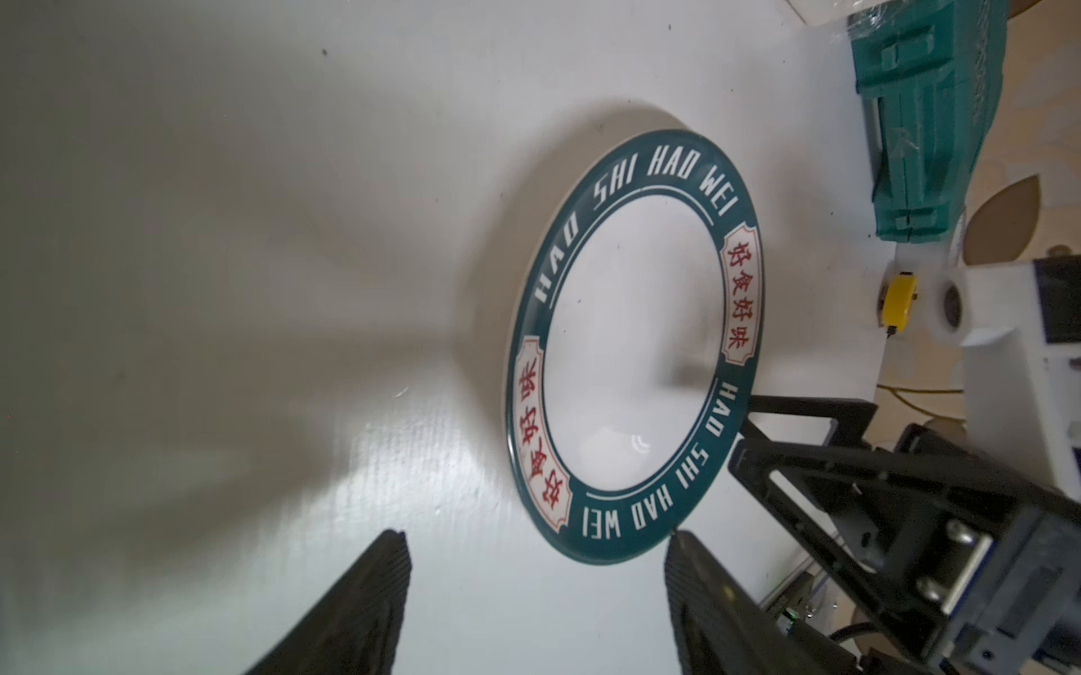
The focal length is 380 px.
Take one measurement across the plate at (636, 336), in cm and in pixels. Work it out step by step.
Real size ≈ 18.4 cm
Opposite edges: (588, 563), (680, 130)
Size in pixels = sqrt((680 - 588)^2 + (563 - 130)^2) = 443 px
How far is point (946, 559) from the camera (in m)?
0.136
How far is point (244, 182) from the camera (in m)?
0.085
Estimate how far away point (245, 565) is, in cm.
10.0
